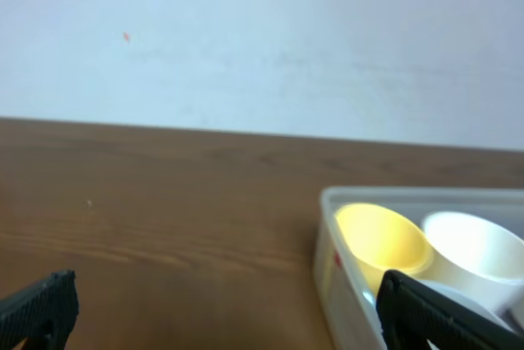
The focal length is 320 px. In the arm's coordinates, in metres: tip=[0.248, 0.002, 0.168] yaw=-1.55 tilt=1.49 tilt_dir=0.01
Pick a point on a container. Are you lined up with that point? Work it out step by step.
Container: at (503, 205)
Going straight down, the gripper lands: below the picture
Gap right in the picture ≈ 0.276 m
Gap up in the picture ≈ 0.177 m
Picture right, in the arm's axes = (cos(yaw), sin(yaw)) = (cos(-1.55), sin(-1.55)) = (0.021, -1.000)
Picture up, in the arm's axes = (-sin(yaw), cos(yaw)) = (1.000, 0.021)
Move = gap right * picture right + gap up * picture up = 0.276 * (0.021, -1.000) + 0.177 * (1.000, 0.021) = (0.183, -0.272) m
Goal = tip + move = (0.248, 0.002) + (0.183, -0.272) = (0.431, -0.270) m
Distance to move = sqrt(0.183^2 + (-0.272)^2) = 0.328 m
Lined up (within 0.02 m)? 0.328 >= 0.02, so no
